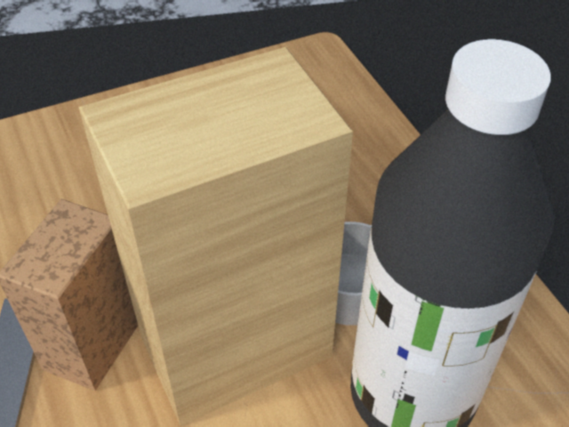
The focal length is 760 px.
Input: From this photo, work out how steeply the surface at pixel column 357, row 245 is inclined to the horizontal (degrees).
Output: 89
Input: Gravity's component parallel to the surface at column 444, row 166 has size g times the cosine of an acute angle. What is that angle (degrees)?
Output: 26
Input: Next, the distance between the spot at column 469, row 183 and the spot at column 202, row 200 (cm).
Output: 9.0
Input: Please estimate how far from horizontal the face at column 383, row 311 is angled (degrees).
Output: 90
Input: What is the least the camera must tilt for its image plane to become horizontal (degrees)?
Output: 40
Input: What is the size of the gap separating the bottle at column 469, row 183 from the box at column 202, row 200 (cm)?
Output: 1.2
